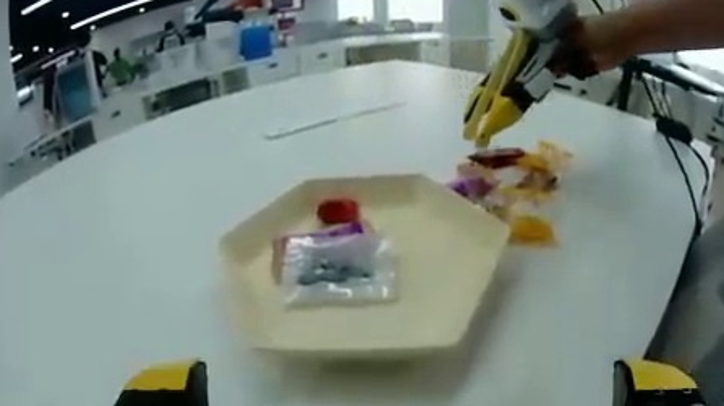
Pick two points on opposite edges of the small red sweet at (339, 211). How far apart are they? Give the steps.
Actual size ≈ 3.9 cm
Endpoints: (316, 211), (358, 211)
Size in pixels = 358 - 316 = 42 px
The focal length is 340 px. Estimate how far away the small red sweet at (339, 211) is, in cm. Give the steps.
Depth = focal length × actual size / size in pixels = 340 × 3.9 / 42 = 31.6 cm
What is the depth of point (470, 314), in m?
0.19
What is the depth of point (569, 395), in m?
0.17
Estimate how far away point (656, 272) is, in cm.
24.5
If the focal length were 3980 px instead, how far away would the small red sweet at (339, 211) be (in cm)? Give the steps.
Depth = focal length × actual size / size in pixels = 3980 × 3.9 / 42 = 369.6 cm
